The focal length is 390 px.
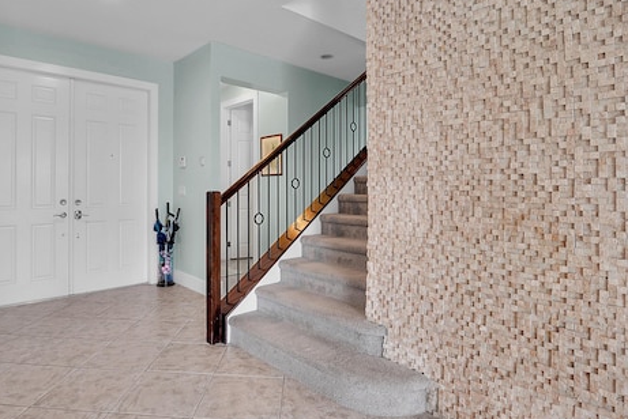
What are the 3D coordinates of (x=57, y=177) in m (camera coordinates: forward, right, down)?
(3.61, -2.52, -0.31)

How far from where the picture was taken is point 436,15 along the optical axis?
196cm

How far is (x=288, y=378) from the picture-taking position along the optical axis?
232cm

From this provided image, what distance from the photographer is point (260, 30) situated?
141 inches

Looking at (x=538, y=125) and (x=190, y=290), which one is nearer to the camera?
(x=538, y=125)

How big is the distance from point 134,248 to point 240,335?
2179 millimetres

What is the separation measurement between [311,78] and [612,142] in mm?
3896

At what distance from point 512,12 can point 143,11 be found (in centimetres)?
274

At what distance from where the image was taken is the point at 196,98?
13.1 feet

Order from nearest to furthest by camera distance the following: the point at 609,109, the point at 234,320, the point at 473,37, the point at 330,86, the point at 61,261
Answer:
the point at 609,109 < the point at 473,37 < the point at 234,320 < the point at 61,261 < the point at 330,86

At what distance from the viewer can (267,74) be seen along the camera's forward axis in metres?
4.38

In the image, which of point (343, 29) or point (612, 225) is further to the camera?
point (343, 29)

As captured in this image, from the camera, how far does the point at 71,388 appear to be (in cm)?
207

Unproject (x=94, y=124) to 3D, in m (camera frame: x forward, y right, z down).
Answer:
(3.82, -2.28, -0.88)

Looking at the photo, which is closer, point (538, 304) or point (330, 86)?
point (538, 304)

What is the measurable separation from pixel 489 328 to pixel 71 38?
13.6 ft

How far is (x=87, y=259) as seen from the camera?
388 cm

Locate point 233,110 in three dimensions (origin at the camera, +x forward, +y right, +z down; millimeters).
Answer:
(6110, -1301, -1587)

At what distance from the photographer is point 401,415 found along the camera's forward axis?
2.02 m

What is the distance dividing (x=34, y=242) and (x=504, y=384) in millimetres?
3878

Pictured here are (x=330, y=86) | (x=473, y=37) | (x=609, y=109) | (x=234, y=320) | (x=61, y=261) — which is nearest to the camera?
(x=609, y=109)

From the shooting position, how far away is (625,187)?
1.54 meters

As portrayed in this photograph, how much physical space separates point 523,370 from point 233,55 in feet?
11.9
